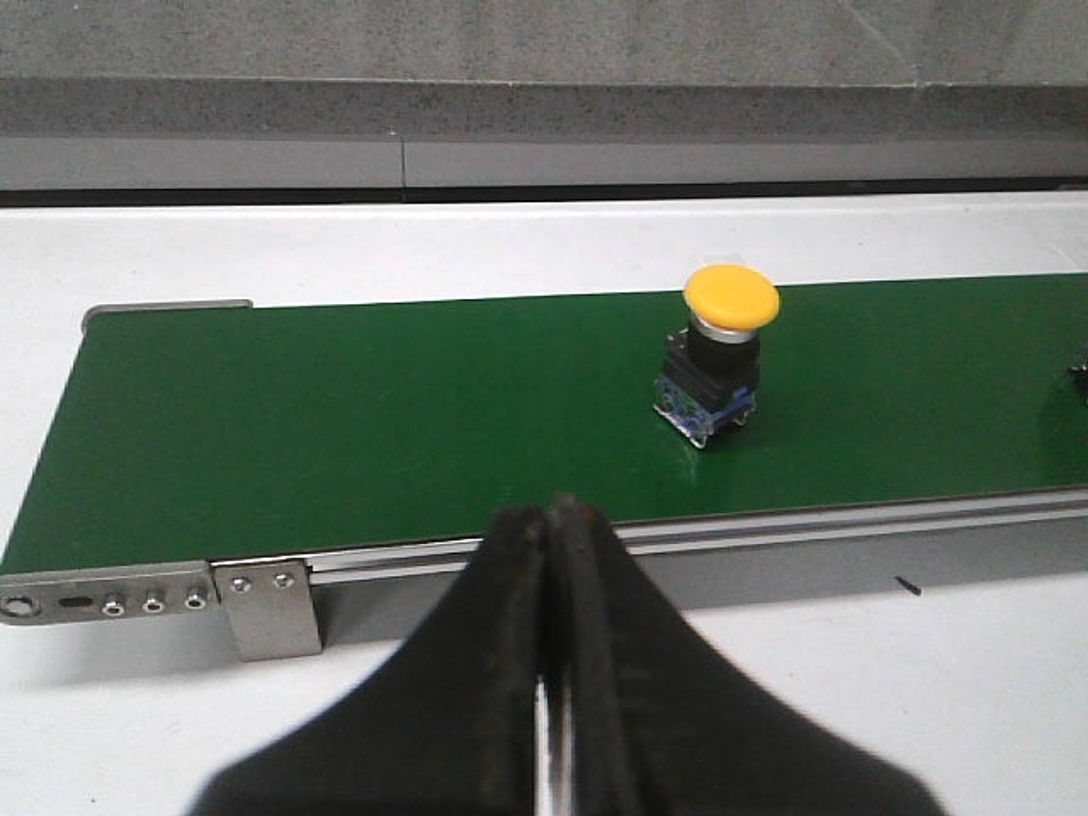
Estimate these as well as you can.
Let's figure out how wide the yellow button at (x=735, y=298) is.
A: 0.037 m
B: 0.020 m
A

How much distance separates the camera from the yellow button at (x=735, y=298)?
A: 0.049 m
B: 0.339 m
C: 0.094 m
D: 0.178 m
B

how far is it the yellow button at (x=735, y=298) to the green conveyor belt at (x=221, y=432)
A: 0.224 m
B: 0.055 m
C: 0.111 m
A

